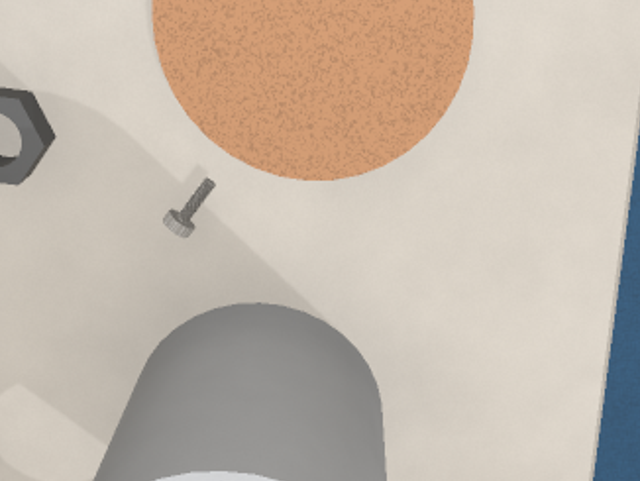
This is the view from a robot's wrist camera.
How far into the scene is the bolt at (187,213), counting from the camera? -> ~32.6 cm
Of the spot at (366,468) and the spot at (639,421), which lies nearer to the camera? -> the spot at (366,468)
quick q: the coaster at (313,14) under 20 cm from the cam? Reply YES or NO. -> NO
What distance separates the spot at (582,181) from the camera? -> ~32.6 cm
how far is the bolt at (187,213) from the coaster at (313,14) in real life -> ~7.1 cm
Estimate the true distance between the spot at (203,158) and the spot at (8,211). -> ~6.4 cm
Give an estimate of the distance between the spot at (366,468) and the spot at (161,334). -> ~10.0 cm
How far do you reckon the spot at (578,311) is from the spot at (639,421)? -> ~112.7 cm
